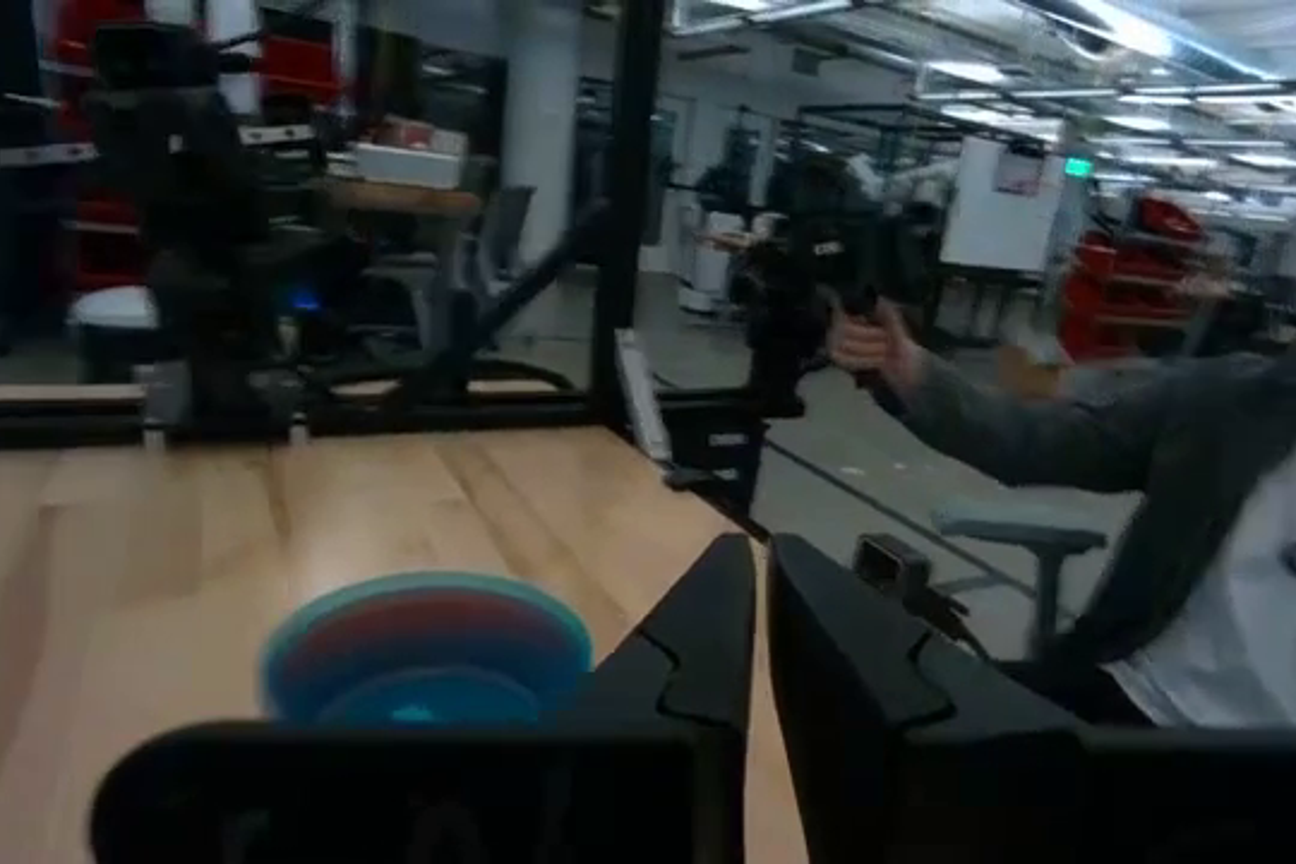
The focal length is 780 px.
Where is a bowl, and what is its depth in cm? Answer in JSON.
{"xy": [421, 649], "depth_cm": 33.1}
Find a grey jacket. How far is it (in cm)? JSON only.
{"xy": [1196, 430], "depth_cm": 83.9}
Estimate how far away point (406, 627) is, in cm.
33.0
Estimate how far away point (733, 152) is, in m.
5.453
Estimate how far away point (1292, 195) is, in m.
4.712
